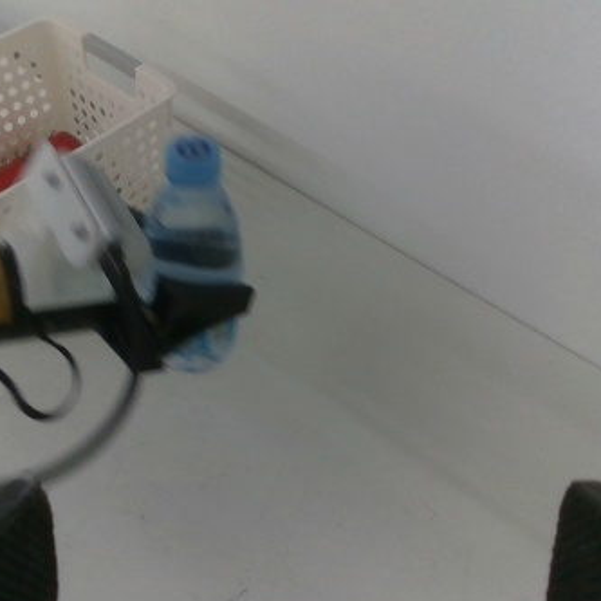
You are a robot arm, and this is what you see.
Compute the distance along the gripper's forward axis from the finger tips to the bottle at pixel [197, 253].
It's 33.7 cm.
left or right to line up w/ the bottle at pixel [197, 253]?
left
